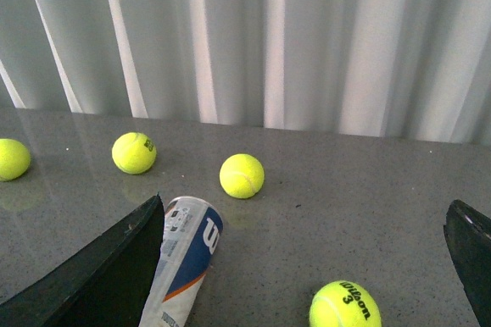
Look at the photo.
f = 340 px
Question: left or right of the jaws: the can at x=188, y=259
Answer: left

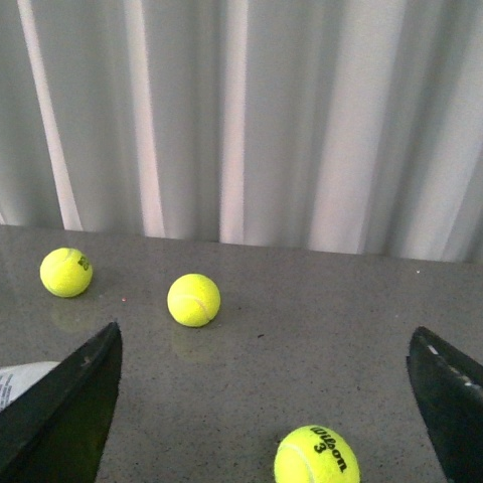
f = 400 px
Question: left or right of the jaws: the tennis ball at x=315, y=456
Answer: right

